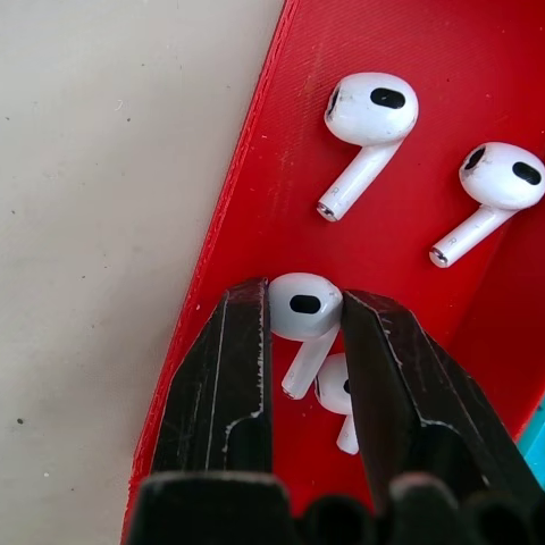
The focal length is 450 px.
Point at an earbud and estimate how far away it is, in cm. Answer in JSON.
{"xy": [370, 114], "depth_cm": 8.6}
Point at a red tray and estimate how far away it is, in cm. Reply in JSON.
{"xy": [534, 74], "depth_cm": 10.0}
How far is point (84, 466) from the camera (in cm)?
11.0
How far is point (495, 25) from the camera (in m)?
0.096
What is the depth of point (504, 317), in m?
0.106
